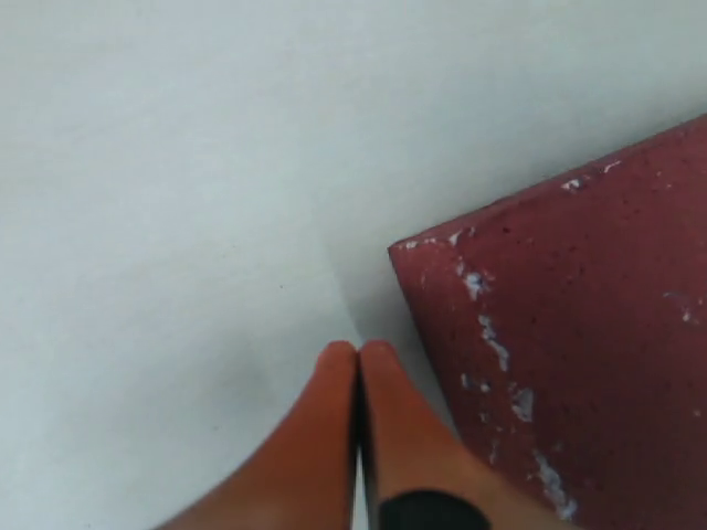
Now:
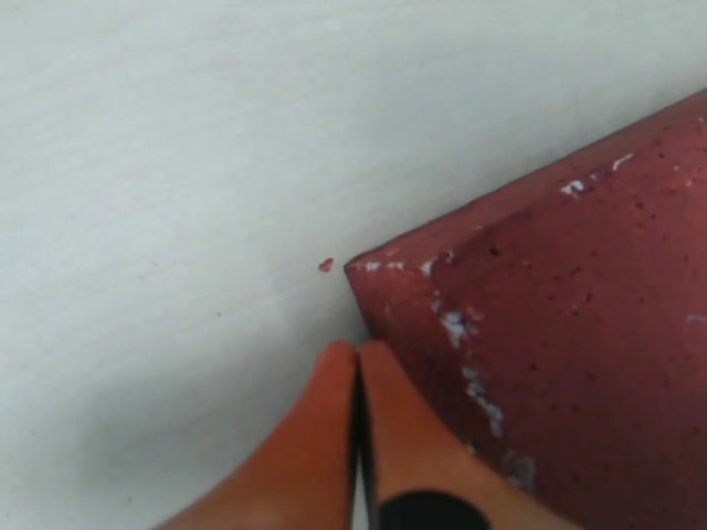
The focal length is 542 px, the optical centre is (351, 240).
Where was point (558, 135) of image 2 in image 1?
[566, 145]
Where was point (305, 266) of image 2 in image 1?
[354, 248]
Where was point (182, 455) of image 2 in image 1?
[258, 393]
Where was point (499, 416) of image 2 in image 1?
[506, 355]
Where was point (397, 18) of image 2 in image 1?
[430, 49]
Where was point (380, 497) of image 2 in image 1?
on the gripper
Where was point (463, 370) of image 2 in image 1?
[479, 318]
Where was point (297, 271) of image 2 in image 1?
[347, 252]
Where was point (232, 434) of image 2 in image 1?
[296, 379]
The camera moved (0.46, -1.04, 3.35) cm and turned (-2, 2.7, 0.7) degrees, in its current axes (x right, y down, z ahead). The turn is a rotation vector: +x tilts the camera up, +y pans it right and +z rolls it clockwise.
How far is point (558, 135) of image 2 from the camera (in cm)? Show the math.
Match in image 1: (566, 145)
Lens distortion: small
With the camera's turn undone = (566, 145) rotated by (2, -2.7, -0.7) degrees = (537, 125)
Parallax in x = 537 - 558 = -21 px
Pixels from centre = 537 - 351 = 186 px
Depth = (focal length * move right - pixels from centre * move ahead) / parallax = (542 * 0.46 - 186 * 3.35) / (-21) = (249.32 - 623.1) / (-21) = -373.78 / (-21) = 17.8 cm
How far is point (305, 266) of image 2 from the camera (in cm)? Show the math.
Match in image 1: (354, 248)
Lens distortion: small
With the camera's turn undone = (354, 248) rotated by (2, -2.7, -0.7) degrees = (328, 229)
Parallax in y = 229 - 266 = -37 px
Pixels from centre = 229 - 240 = -11 px
Depth = (focal length * move down - pixels from centre * move ahead) / parallax = (542 * (-1.04) - (-11) * 3.35) / (-37) = (-563.68 - (-36.85)) / (-37) = -526.83 / (-37) = 14.2 cm
